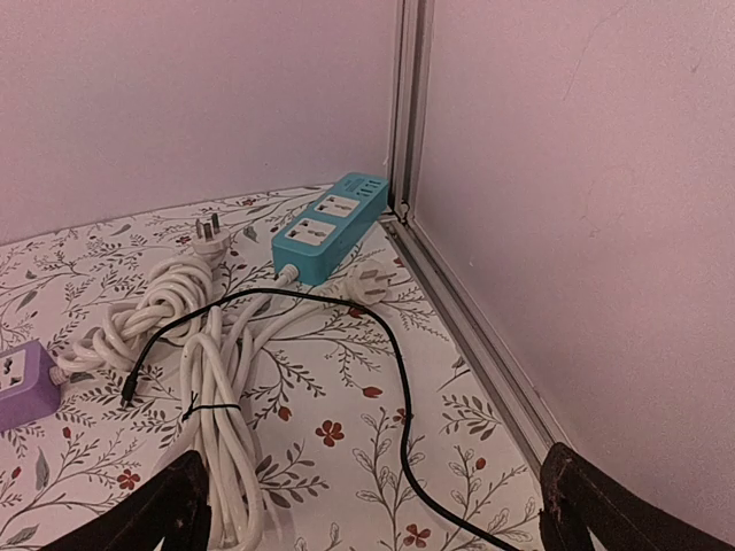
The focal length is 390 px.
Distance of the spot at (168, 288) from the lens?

9.9 in

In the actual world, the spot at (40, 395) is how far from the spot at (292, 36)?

15.3 in

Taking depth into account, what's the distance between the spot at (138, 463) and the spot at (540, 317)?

11.5 in

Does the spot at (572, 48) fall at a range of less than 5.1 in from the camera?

no

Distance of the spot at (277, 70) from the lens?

14.3 in

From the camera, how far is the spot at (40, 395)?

7.5 in

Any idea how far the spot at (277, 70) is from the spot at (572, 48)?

11.4 in

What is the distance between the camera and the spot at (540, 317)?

10.9 in

